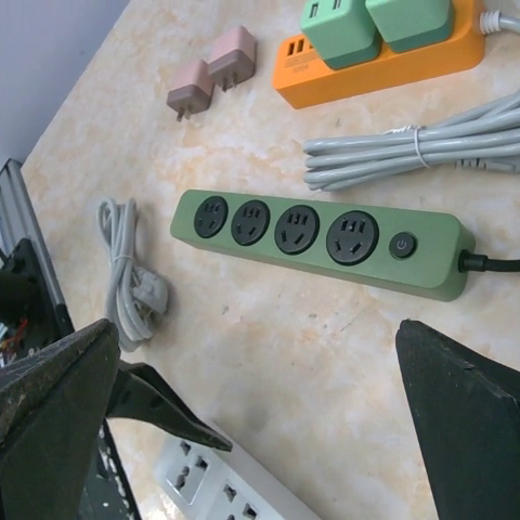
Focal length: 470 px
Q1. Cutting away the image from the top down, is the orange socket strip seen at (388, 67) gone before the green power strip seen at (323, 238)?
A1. yes

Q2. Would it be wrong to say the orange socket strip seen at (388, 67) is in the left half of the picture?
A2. yes

